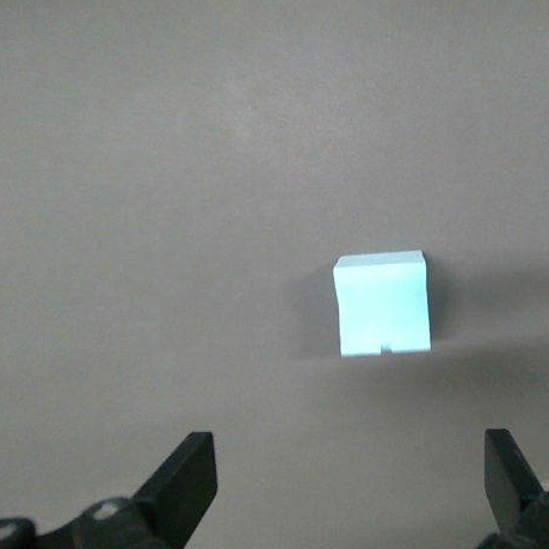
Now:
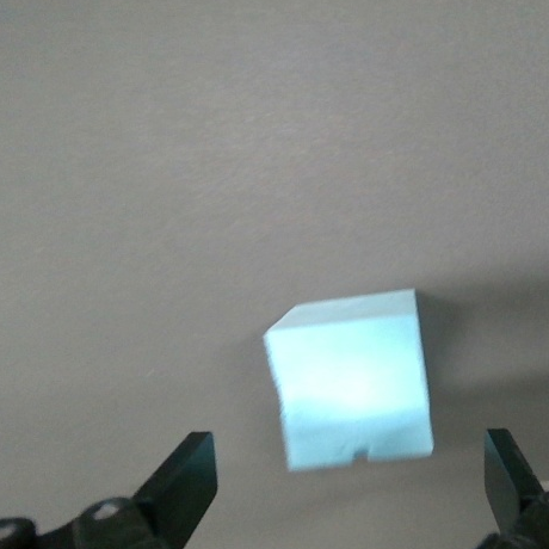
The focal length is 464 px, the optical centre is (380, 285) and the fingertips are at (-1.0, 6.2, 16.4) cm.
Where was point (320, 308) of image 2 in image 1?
[359, 258]
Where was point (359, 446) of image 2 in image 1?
[385, 346]
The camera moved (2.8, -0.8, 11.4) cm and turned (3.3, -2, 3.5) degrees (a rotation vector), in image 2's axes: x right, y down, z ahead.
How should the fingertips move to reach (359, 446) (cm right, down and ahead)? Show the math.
In image 1: (385, 346)
Lens distortion: small
Without the rotation = (385, 346) rotated by (-3.3, 2, -3.5) degrees = (406, 373)
Disparity in y = 373 − 446 = -73 px
Pixels from centre = 373 − 285 = 88 px
Depth = (focal length × move down − pixels from centre × move ahead) / disparity = (464 × (-0.8) − 88 × 11.4) / (-73) = (-371.2 − 1003.2) / (-73) = -1374.4 / (-73) = 18.8 cm
Right of the camera = (x − centre x) × depth / focal length = (359 − 380) × 18.8 / 464 = -0.9 cm
Down from the camera = (y − centre y) × depth / focal length = (446 − 285) × 18.8 / 464 = 6.5 cm
From the fingertips = (right, down, depth) − fingertips = (-0.9, 6.5, 18.8) − (-1.0, 6.2, 16.4) = (0.1, 0.3, 2.4) cm
Between the fingers? no
